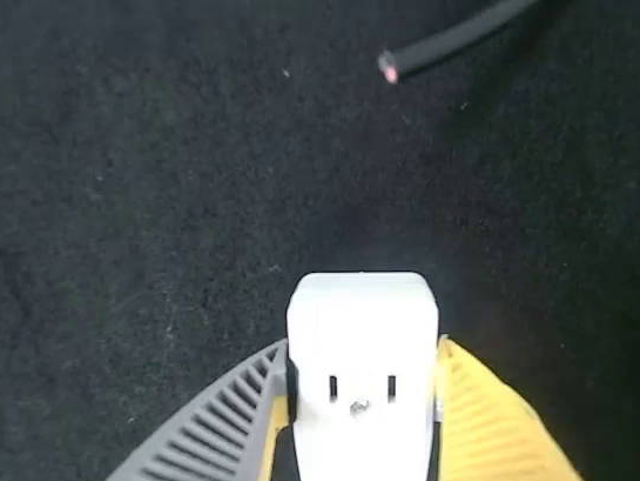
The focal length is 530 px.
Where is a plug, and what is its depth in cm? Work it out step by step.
Location: (362, 328)
Opposite edges: (297, 398), (432, 398)
Size in the image = 432 - 297 = 135 px
True size ~ 2.8 cm
Depth = focal length * true size / size in the image = 530 * 2.8 / 135 = 11.0 cm
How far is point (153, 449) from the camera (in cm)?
8.8
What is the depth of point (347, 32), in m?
0.114
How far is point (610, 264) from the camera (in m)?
0.128
